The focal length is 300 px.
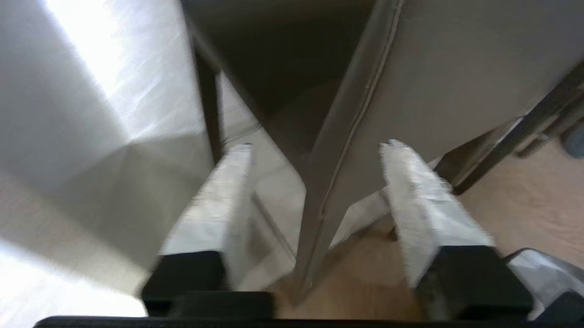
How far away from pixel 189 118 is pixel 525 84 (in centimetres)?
95.4

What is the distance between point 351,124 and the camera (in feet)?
0.641

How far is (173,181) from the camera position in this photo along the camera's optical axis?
0.906 meters

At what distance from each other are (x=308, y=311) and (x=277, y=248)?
0.178 m

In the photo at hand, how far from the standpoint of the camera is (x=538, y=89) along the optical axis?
1.154ft

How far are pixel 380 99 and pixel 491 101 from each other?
0.186m

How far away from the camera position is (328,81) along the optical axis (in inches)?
15.01

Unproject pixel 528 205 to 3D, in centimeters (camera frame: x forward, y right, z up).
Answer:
(99.6, 80.3, -12.7)

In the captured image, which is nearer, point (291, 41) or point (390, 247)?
point (291, 41)

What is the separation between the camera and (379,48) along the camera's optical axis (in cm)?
15.1

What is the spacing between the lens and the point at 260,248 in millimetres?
819

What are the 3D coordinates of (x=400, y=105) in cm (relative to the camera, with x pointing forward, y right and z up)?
(20.3, 7.4, 4.3)

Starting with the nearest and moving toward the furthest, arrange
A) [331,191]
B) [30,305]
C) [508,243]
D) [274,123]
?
[331,191], [274,123], [30,305], [508,243]

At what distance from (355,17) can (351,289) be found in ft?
2.137

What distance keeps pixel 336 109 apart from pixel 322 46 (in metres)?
0.250

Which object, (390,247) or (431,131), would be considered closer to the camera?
(431,131)

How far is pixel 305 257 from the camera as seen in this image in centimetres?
42.9

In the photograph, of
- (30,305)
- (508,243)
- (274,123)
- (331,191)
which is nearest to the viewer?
(331,191)

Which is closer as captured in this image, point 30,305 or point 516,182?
point 30,305

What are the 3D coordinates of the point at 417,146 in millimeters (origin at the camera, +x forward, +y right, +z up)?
(284, 120, 21)

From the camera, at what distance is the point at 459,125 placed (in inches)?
11.76

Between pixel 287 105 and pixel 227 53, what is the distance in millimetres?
115

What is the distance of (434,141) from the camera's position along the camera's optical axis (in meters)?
0.299
